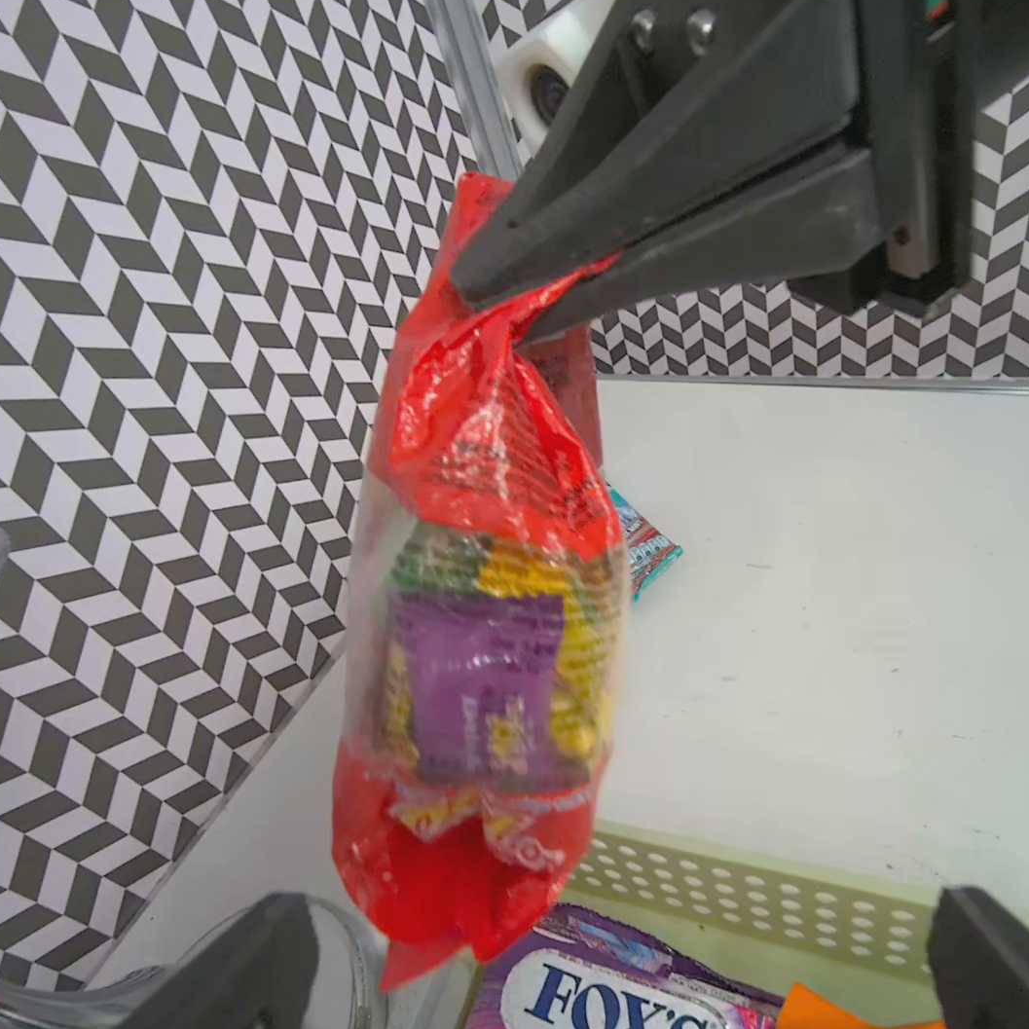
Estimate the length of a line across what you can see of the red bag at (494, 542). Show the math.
Real size ≈ 14.1 cm
Opposite edges: (439, 963), (527, 294)
Size in the image = √((527 - 439)² + (963 - 294)²) = 675 px
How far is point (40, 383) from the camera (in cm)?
35.7
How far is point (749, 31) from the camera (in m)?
0.110
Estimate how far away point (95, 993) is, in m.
0.073
